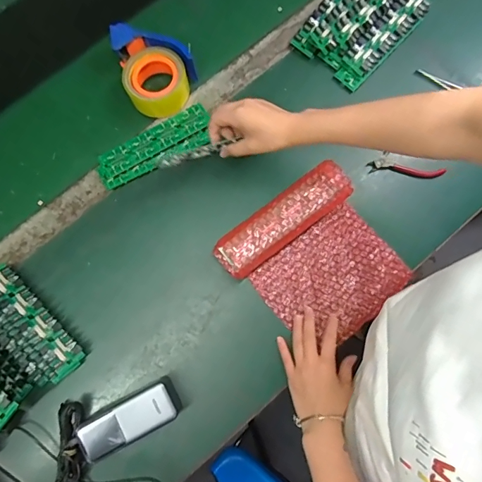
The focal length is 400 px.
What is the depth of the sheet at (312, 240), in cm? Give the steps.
Edges: (269, 201), (363, 325)
Actual size: about 22.4 cm
Size in pixels = sqrt((363 - 269)^2 + (325 - 201)^2) = 156 px
Depth = focal length * actual size / size in pixels = 400 * 22.4 / 156 = 57.4 cm
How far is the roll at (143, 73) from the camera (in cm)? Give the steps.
Edges: (155, 47), (155, 118)
Actual size: about 11.2 cm
Size in pixels = 118 - 47 = 71 px
Depth = focal length * actual size / size in pixels = 400 * 11.2 / 71 = 63.1 cm
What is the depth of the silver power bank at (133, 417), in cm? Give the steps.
Edges: (81, 447), (171, 397)
Actual size: about 14.1 cm
Size in pixels = sqrt((171 - 81)^2 + (447 - 397)^2) = 103 px
Depth = focal length * actual size / size in pixels = 400 * 14.1 / 103 = 54.8 cm
